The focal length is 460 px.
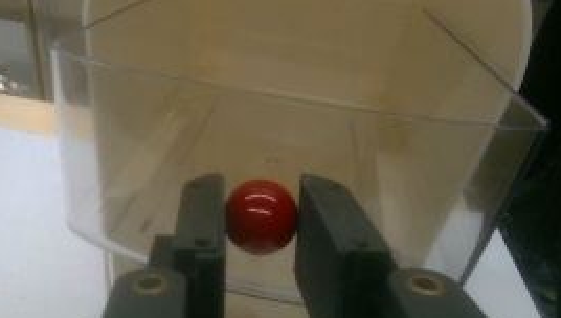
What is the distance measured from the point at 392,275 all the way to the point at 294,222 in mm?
33

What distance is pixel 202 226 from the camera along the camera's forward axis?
0.079 meters

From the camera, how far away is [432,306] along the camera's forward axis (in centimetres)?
6.6

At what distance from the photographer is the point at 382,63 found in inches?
11.29

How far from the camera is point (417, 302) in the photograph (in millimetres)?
66

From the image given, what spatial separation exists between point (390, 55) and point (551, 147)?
107.7 cm

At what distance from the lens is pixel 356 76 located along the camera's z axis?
0.291m

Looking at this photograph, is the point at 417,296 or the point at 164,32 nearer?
the point at 417,296

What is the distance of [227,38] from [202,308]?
0.231 m

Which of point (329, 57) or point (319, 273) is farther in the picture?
point (329, 57)

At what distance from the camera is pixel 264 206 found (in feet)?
0.321

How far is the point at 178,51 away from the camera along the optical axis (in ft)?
0.800

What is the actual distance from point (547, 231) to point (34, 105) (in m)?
1.228

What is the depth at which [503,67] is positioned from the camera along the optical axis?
0.477 feet

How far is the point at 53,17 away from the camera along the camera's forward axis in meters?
1.499

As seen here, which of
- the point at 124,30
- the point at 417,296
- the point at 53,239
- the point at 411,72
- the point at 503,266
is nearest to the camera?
the point at 417,296

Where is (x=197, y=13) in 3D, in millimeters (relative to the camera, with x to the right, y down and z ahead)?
(-48, -84, 262)

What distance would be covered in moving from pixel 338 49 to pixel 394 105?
4.9cm

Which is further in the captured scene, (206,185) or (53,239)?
(53,239)

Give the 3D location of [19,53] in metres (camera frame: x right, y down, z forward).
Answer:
(-1.161, -0.476, 1.912)

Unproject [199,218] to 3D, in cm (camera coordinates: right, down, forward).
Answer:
(-1.5, 1.1, 8.2)

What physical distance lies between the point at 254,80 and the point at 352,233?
0.738 ft

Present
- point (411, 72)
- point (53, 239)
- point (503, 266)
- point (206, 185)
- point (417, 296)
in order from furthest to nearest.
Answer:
1. point (503, 266)
2. point (53, 239)
3. point (411, 72)
4. point (206, 185)
5. point (417, 296)
